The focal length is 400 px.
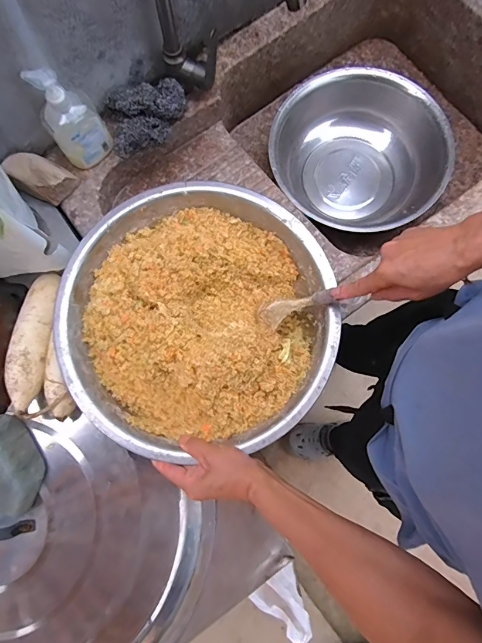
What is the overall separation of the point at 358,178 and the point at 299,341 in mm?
484

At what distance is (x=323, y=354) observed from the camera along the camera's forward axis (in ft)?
1.767

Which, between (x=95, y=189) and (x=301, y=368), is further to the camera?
(x=95, y=189)

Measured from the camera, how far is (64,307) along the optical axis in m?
0.556

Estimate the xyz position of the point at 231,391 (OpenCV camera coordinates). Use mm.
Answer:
(-13, 95, 545)

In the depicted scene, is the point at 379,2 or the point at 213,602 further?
the point at 379,2

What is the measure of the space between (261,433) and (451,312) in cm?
27.4

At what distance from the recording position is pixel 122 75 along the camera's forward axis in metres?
0.661

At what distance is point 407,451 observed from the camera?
1.295 feet

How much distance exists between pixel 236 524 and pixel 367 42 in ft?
3.365

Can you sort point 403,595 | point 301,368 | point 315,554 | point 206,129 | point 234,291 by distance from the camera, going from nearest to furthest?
point 403,595 → point 315,554 → point 301,368 → point 234,291 → point 206,129

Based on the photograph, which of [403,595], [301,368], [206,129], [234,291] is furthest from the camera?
[206,129]

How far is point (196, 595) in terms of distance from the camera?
585 millimetres

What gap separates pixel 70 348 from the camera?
551 millimetres

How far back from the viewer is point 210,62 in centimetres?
66.4

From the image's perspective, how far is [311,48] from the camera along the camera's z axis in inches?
32.62

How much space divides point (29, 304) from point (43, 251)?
0.106 metres

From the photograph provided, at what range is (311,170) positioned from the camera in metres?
0.857

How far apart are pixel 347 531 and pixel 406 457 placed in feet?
0.325

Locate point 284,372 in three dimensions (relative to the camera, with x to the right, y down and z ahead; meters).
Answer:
(0.059, 0.070, 0.552)

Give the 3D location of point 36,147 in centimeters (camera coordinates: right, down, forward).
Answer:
(-34.4, -29.2, 67.6)

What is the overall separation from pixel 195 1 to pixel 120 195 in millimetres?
332

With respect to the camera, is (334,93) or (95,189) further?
(334,93)
